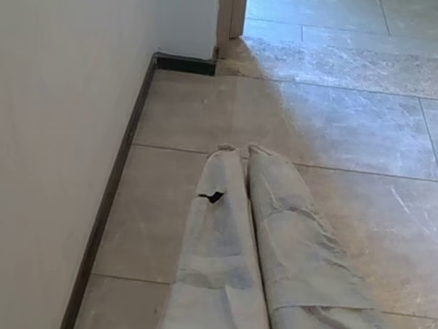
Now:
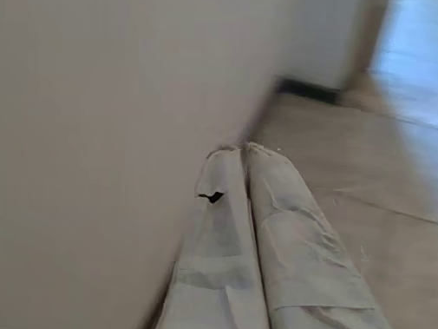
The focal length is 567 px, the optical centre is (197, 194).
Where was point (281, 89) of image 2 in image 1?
[156, 66]
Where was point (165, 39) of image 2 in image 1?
[45, 19]
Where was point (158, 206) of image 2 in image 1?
[63, 187]
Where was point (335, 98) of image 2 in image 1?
[213, 68]
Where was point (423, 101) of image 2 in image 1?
[290, 60]
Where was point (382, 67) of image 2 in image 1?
[249, 34]
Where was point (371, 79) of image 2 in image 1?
[242, 46]
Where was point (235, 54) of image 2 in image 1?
[111, 33]
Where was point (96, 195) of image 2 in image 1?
[5, 178]
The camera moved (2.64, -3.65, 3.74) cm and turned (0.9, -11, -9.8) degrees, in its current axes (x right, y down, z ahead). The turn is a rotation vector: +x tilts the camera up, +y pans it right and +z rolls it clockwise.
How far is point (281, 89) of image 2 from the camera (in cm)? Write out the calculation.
Match in image 1: (156, 66)
Lens distortion: small
Without the rotation = (156, 66) rotated by (-0.9, 11, 9.8) degrees = (287, 79)
Shift in y = 79 - 89 = -10 px
Pixels from centre = 79 - 194 = -115 px
Depth = (focal length * move down - pixels from centre * move ahead) / shift = (567 * (-3.65) - (-115) * 3.74) / (-10) = (-2069.55 - (-430.1)) / (-10) = -1639.45 / (-10) = 163.9 cm
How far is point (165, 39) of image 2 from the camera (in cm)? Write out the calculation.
Match in image 1: (45, 19)
Lens distortion: small
Without the rotation = (45, 19) rotated by (-0.9, 11, 9.8) degrees = (187, 20)
Shift in x = 187 - 165 = 22 px
Pixels from centre = 187 - 197 = -10 px
Depth = (focal length * move right - pixels from centre * move ahead) / shift = (567 * 2.64 - (-10) * 3.74) / 22 = (1496.88 - (-37.4)) / 22 = 1534.28 / 22 = 69.7 cm
